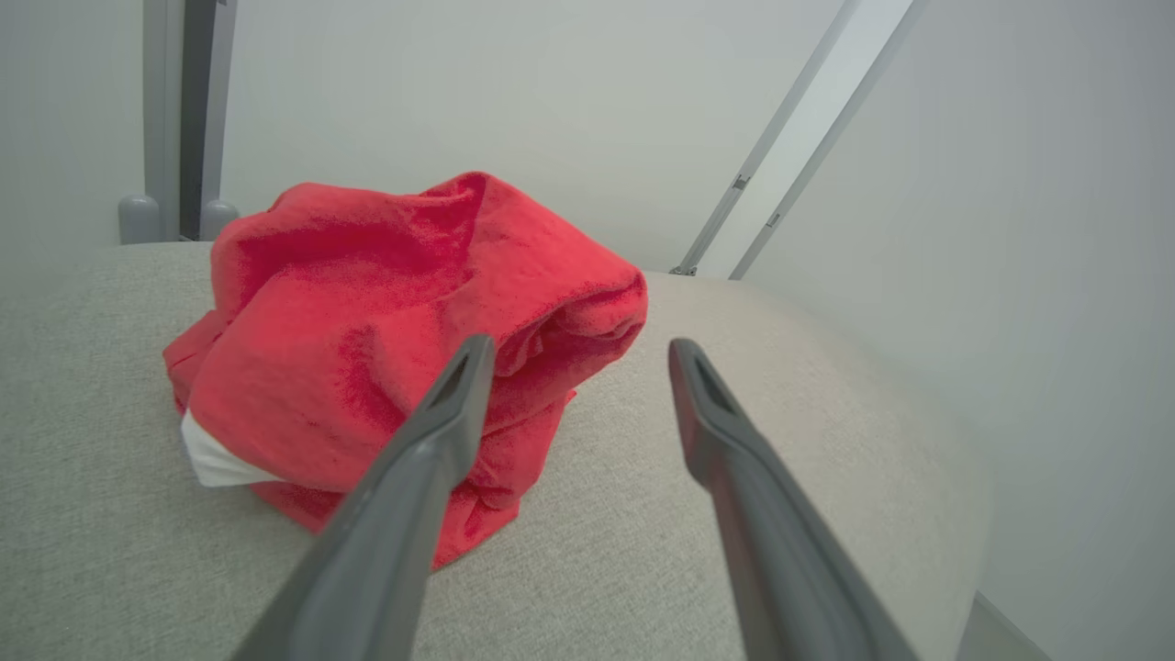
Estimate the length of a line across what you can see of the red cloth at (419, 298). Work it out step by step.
Physical size: about 16.4 cm
Opposite edges: (279, 509), (498, 180)
Apparent size = sqrt((498 - 279)^2 + (509 - 180)^2) = 395 px
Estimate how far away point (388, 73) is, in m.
0.569
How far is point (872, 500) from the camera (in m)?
0.393
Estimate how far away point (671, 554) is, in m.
0.239
